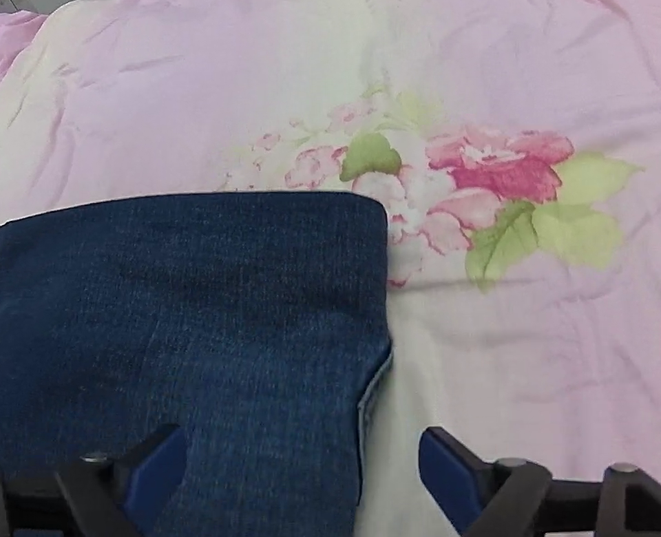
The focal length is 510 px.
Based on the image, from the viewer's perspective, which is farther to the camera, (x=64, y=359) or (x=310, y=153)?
(x=310, y=153)

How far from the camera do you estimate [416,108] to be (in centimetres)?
29.2

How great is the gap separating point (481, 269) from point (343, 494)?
108mm

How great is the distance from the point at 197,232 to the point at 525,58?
230mm

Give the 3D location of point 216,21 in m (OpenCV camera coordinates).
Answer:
(-0.112, -0.255, 0.474)

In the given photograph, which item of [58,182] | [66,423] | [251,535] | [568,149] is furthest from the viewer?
[58,182]

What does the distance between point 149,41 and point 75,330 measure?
0.400m

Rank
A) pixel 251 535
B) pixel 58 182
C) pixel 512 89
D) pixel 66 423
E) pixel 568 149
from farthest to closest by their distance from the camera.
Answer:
pixel 58 182 → pixel 512 89 → pixel 568 149 → pixel 66 423 → pixel 251 535

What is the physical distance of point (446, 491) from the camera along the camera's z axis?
4.01 inches

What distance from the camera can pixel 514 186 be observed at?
235 millimetres

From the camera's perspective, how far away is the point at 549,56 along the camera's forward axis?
291mm

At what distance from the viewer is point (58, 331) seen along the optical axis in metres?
0.233

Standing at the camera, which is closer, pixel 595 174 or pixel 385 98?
pixel 595 174

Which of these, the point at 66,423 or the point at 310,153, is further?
the point at 310,153

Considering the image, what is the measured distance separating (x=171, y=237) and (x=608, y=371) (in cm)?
21.1

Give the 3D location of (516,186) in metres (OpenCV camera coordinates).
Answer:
(0.089, -0.041, 0.235)

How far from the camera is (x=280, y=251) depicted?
238mm

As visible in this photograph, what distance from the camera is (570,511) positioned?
0.077 meters

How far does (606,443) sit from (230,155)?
26.4 cm

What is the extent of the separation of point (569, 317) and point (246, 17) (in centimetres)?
41.5

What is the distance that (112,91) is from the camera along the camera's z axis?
1.496ft

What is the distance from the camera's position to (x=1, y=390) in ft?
0.714

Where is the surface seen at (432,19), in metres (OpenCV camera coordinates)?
(0.078, -0.190, 0.352)
